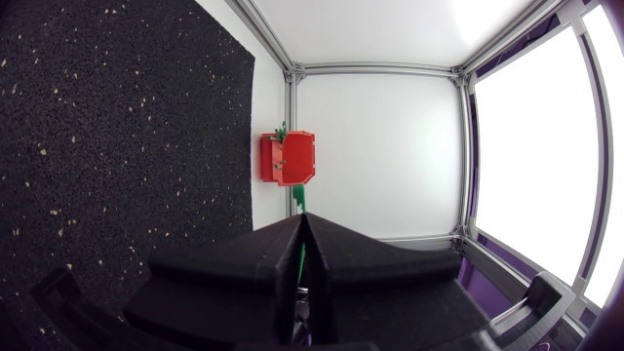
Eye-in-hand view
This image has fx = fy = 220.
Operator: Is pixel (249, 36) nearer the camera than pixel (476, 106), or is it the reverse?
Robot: pixel (249, 36)
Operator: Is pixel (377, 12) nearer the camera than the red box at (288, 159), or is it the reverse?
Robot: pixel (377, 12)
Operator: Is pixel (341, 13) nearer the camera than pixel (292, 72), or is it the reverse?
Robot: pixel (341, 13)
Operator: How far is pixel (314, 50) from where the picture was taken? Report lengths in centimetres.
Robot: about 73.2 cm
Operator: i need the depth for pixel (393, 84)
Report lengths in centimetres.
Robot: about 82.1 cm
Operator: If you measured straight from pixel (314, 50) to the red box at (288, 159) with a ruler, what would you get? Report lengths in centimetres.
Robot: about 40.9 cm
